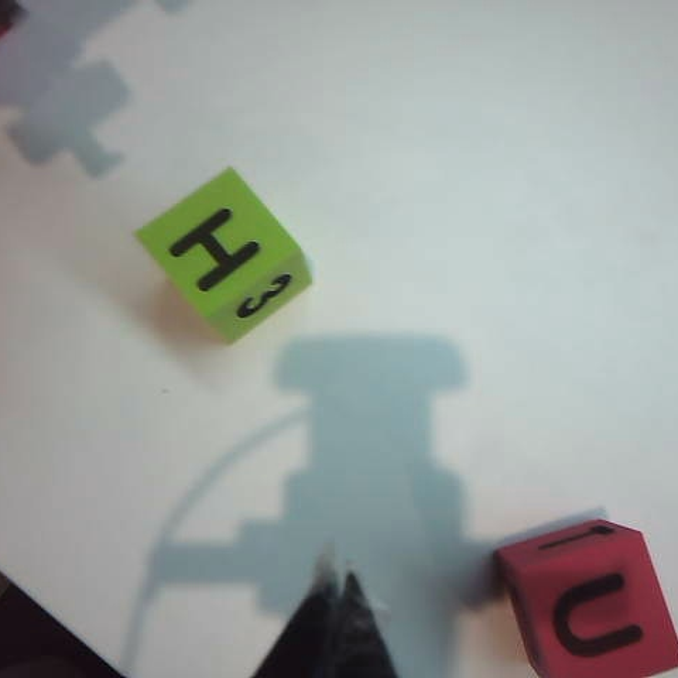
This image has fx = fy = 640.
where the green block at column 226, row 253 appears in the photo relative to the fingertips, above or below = above
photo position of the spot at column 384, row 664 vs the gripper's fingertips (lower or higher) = lower
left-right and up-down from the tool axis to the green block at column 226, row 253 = left: 2.7 inches, down: 1.2 inches
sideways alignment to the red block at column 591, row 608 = right: 3.1 inches
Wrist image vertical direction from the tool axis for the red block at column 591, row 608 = down
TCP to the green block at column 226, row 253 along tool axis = 7.4 inches
